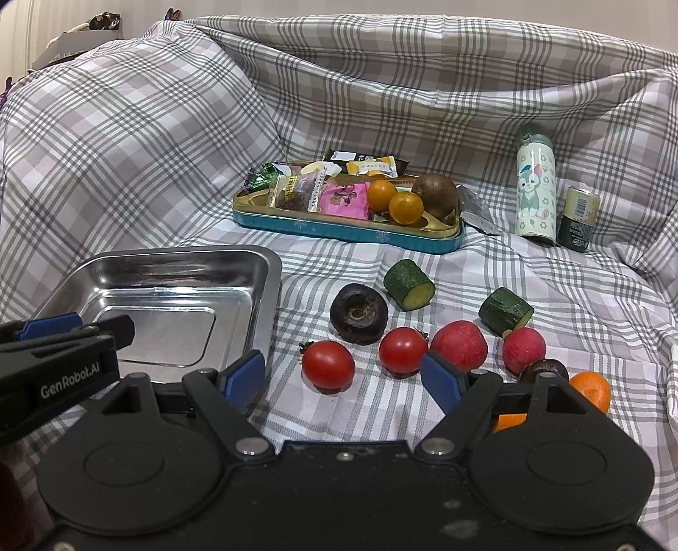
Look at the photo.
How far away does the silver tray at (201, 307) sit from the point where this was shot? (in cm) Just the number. 26.5
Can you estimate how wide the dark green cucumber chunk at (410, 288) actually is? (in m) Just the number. 0.046
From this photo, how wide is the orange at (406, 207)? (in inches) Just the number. 1.5
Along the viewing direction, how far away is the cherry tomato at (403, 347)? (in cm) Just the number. 20.7
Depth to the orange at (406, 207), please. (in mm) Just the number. 326
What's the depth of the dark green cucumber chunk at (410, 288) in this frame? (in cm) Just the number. 25.7
